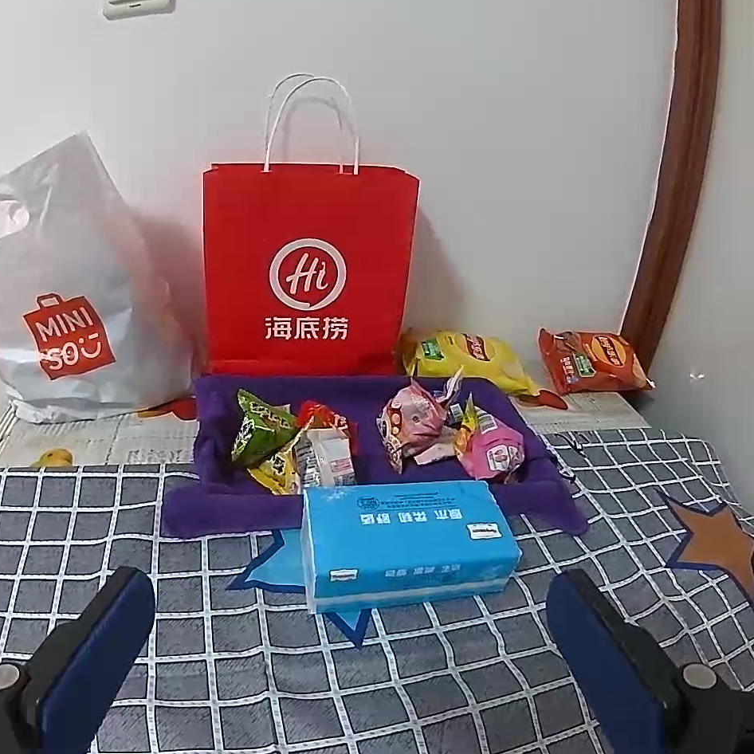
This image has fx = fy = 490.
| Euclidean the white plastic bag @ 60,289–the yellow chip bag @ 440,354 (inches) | 18 |
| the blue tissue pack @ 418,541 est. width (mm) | 93 |
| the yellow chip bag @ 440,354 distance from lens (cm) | 63 |
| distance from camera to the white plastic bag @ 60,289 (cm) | 42 |
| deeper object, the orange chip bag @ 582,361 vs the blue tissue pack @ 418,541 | orange chip bag |
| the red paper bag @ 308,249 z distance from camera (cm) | 50 |
